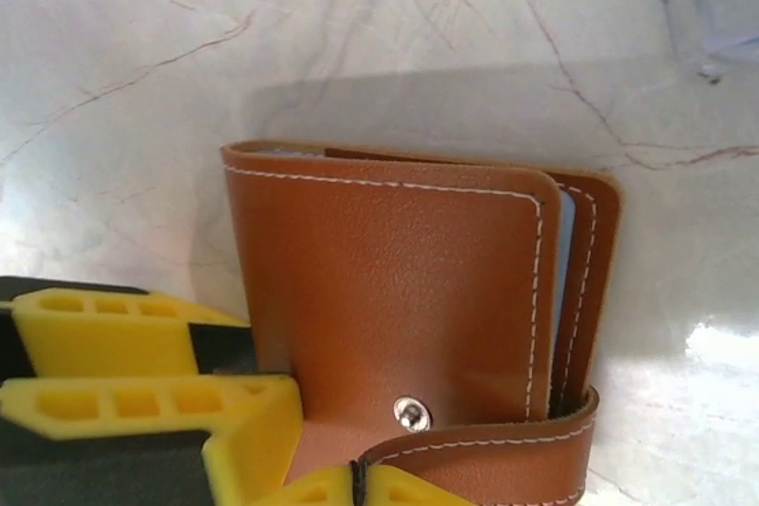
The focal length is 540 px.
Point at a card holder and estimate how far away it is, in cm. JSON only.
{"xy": [404, 272], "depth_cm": 9.8}
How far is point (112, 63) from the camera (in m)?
0.14
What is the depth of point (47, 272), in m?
0.20
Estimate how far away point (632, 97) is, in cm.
8.3
